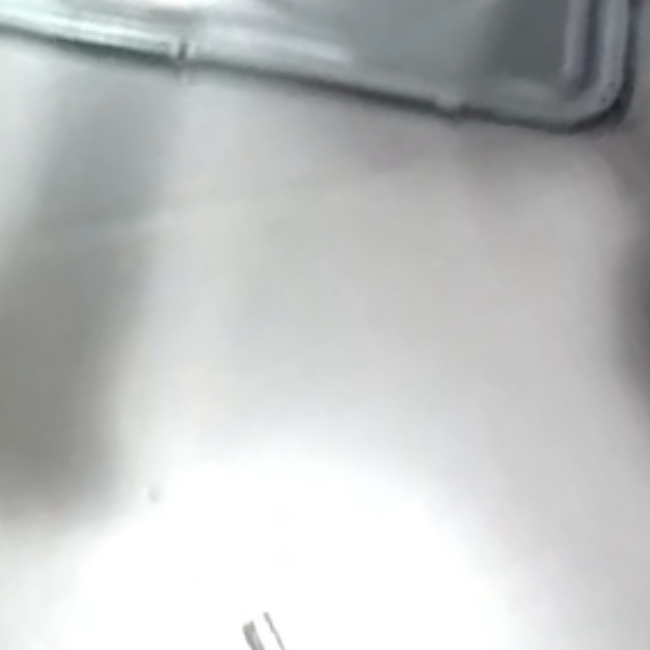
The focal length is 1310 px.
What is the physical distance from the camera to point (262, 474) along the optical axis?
63.1 centimetres

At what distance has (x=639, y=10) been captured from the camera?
75.7cm

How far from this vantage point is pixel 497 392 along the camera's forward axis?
2.173 ft

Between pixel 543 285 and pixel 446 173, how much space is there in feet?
0.263

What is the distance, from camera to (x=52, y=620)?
0.594 meters

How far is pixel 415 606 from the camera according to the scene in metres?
0.616

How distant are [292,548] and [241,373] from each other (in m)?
0.091

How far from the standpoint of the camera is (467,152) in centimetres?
71.3

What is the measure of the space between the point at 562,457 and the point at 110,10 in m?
0.345

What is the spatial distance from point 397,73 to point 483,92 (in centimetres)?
4.9

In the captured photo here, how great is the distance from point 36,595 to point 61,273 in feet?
0.527

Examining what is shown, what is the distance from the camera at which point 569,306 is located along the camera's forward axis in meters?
0.681

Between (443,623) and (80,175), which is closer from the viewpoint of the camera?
(443,623)

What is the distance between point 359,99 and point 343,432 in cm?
19.2

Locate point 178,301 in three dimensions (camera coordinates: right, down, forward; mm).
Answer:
(-74, -12, 656)

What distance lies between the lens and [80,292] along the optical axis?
652 mm

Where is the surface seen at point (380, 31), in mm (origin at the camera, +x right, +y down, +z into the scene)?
(31, -167, 737)

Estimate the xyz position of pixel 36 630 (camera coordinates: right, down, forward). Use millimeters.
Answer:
(-131, 138, 592)

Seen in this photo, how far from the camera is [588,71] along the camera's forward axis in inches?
28.87
